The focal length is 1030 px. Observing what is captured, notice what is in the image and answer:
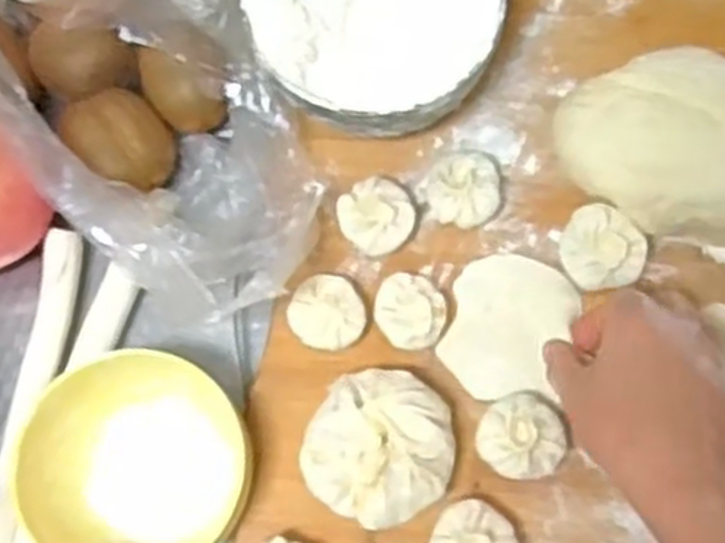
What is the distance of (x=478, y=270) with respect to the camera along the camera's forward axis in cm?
56.6

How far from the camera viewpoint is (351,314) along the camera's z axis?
0.535 meters

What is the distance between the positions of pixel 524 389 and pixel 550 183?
4.74 inches

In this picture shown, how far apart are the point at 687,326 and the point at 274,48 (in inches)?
9.87

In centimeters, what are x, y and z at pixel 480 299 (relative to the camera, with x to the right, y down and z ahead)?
(6.4, 1.6, 56.1)

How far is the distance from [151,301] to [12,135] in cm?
12.0

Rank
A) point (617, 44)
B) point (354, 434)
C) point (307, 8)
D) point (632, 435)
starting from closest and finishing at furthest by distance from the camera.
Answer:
point (632, 435) < point (354, 434) < point (307, 8) < point (617, 44)

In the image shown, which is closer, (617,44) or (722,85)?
(722,85)

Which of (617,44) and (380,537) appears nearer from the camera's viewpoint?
(380,537)

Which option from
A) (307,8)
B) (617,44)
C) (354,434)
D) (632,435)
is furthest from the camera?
(617,44)

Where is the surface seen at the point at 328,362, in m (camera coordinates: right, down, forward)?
(-0.018, 0.048, 0.548)

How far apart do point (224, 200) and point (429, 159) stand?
0.117 metres

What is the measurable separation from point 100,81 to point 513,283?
0.869 feet

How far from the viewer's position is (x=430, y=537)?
0.514 meters

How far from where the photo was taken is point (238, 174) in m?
0.558

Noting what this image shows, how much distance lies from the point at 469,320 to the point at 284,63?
6.63 inches

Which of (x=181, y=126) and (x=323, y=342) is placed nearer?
(x=323, y=342)

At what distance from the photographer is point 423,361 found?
0.547m

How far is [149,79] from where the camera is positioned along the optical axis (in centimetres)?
59.8

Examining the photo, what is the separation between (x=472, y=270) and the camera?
0.566 metres

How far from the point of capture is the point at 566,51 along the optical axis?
1.968 ft

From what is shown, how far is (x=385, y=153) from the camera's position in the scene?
0.591 m

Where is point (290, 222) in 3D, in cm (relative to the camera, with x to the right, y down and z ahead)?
(-3.8, -2.5, 53.7)
